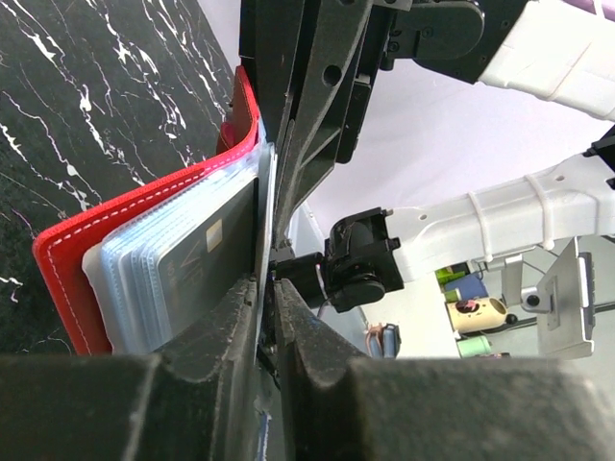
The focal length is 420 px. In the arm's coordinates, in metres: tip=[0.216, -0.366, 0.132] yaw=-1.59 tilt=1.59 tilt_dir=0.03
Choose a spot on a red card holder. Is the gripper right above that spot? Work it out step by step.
Red card holder: pixel (61, 244)
Going straight down, the gripper lands at: (22, 350)
Offset right in the image ≈ -0.058 m, after correcting for the viewing angle (in raw pixels, the point is right of the landing spot)
Offset up in the image ≈ -0.015 m, after correcting for the viewing angle (in raw pixels, the point is above the landing spot)
Image right, in the arm's axes = (cos(yaw), sin(yaw)) = (cos(-1.59), sin(-1.59)) = (-0.019, -1.000)
Image up, in the arm's axes = (-sin(yaw), cos(yaw)) = (1.000, -0.019)
Move = offset right × image right + offset up × image up = -0.058 × (-0.019, -1.000) + (-0.015) × (1.000, -0.019) = (-0.014, 0.058) m
New position = tip + move = (0.216, -0.366) + (-0.014, 0.058) = (0.202, -0.308) m
Distance to move = √((-0.014)² + 0.058²) = 0.060 m
Lined up (within 0.02 m)? 0.060 ≥ 0.02, so no
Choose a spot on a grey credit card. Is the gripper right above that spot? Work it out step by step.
Grey credit card: pixel (209, 259)
Going straight down, the gripper lands at: (22, 350)
Offset right in the image ≈ -0.015 m, after correcting for the viewing angle (in raw pixels, the point is right of the landing spot)
Offset up in the image ≈ 0.005 m
Image right, in the arm's axes = (cos(yaw), sin(yaw)) = (cos(-1.59), sin(-1.59)) = (-0.019, -1.000)
Image up, in the arm's axes = (-sin(yaw), cos(yaw)) = (1.000, -0.019)
Move = offset right × image right + offset up × image up = -0.015 × (-0.019, -1.000) + 0.005 × (1.000, -0.019) = (0.005, 0.015) m
New position = tip + move = (0.216, -0.366) + (0.005, 0.015) = (0.221, -0.351) m
Distance to move = √(0.005² + 0.015²) = 0.016 m
Lined up (within 0.02 m)? 0.016 < 0.02, so yes
